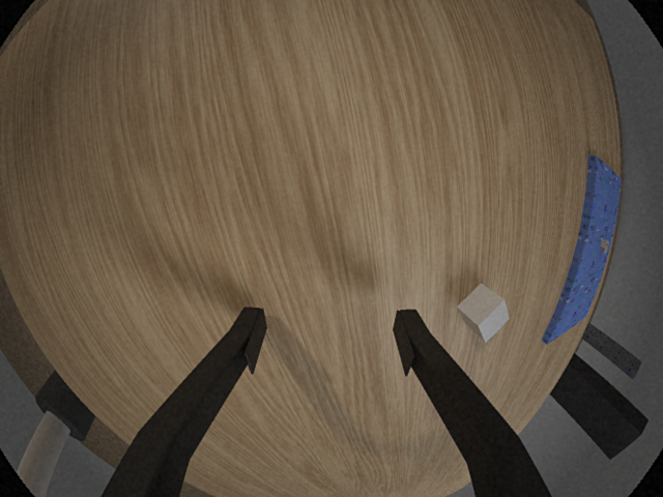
Of the cube @ x=484, y=312 and the book @ x=587, y=249, nearest the camera position is the cube.
Of the spot at pixel x=405, y=428 and the spot at pixel x=223, y=145, nearest the camera position is the spot at pixel x=223, y=145.
Of the spot at pixel x=496, y=263 and the spot at pixel x=182, y=267, nearest the camera position is the spot at pixel x=182, y=267.
Of the spot at pixel x=256, y=205 and the spot at pixel x=322, y=364, nearest the camera position is the spot at pixel x=256, y=205.
The image puts the spot at pixel x=433, y=175 at a depth of 0.11 m.
The estimated distance from the book @ x=587, y=249 to the cube @ x=484, y=312 is 0.19 m.
